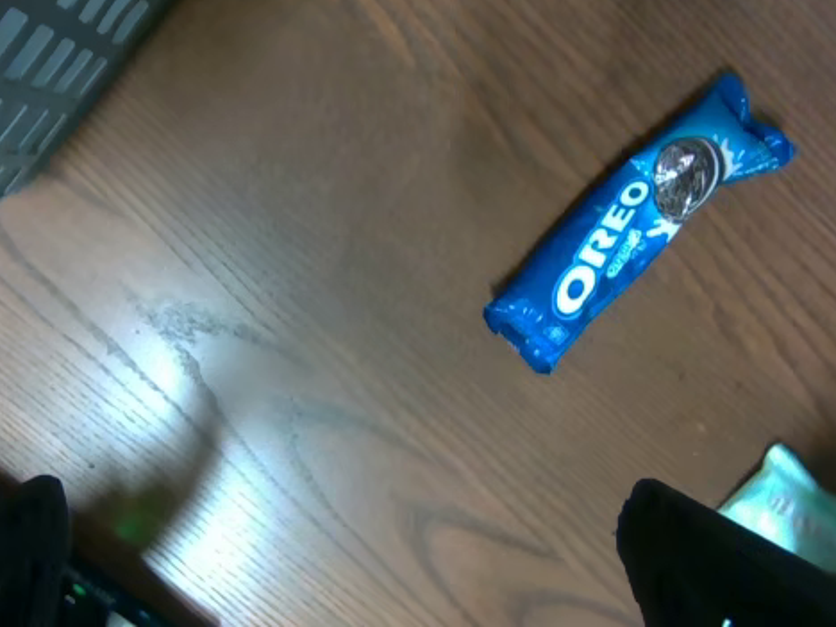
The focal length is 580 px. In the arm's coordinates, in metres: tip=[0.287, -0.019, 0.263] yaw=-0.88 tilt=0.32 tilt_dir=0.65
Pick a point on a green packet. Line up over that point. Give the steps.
Green packet: pixel (783, 508)
Spot straight below the gripper: (332, 300)
Offset right in the image ~ 0.304 m
Offset up in the image ~ -0.139 m
Image right, in the arm's axes = (cos(yaw), sin(yaw)) = (cos(-0.88), sin(-0.88)) = (0.637, -0.771)
Image up, in the arm's axes = (-sin(yaw), cos(yaw)) = (0.771, 0.637)
Move = offset right * image right + offset up * image up = 0.304 * (0.637, -0.771) + (-0.139) * (0.771, 0.637) = (0.086, -0.323) m
New position = tip + move = (0.287, -0.019) + (0.086, -0.323) = (0.373, -0.342) m
Length of the move = sqrt(0.086**2 + (-0.323)**2) = 0.334 m
Lined up already (within 0.02 m)? 0.334 >= 0.02, so no
